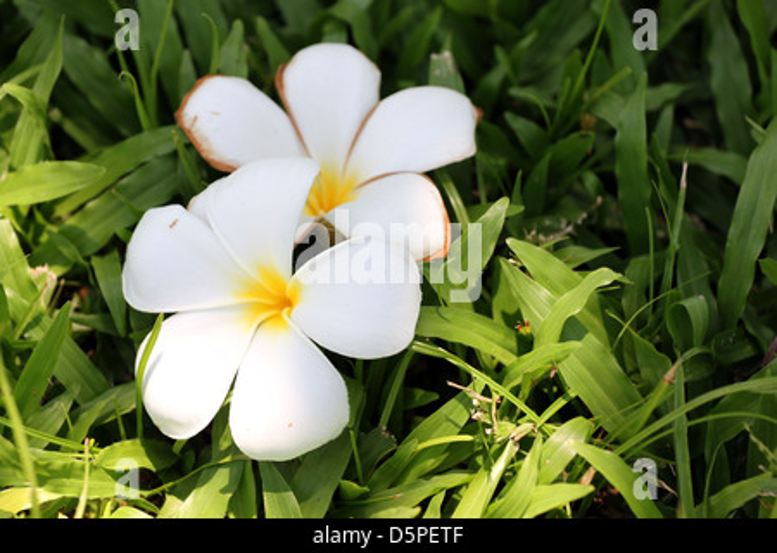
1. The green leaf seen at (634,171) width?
0.3 inches
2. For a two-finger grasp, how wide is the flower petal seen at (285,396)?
1.0 inches
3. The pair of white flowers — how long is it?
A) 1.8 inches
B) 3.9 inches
B
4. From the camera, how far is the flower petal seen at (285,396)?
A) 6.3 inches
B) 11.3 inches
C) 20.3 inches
B
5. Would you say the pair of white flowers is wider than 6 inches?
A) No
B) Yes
A
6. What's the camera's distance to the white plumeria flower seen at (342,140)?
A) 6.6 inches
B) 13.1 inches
B
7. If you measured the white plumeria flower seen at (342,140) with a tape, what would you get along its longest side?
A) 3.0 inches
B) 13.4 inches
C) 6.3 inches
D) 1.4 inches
A
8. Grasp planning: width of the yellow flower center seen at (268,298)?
0.5 inches
